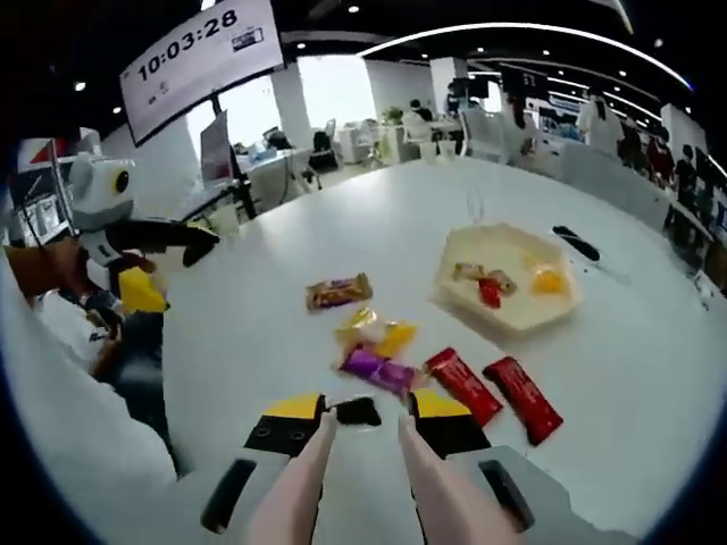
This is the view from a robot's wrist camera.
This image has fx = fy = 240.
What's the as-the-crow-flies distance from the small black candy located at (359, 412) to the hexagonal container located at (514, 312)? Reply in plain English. I'd say 0.205m.
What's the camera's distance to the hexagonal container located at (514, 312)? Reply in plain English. The camera is 0.246m from the hexagonal container located at (514, 312).
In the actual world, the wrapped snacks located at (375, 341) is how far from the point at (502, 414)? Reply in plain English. I'd say 0.146m.
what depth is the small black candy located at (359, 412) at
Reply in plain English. Depth: 0.187m.
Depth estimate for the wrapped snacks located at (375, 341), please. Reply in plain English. Somewhere near 0.239m.
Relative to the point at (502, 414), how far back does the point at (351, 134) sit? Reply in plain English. Around 3.788m, I think.
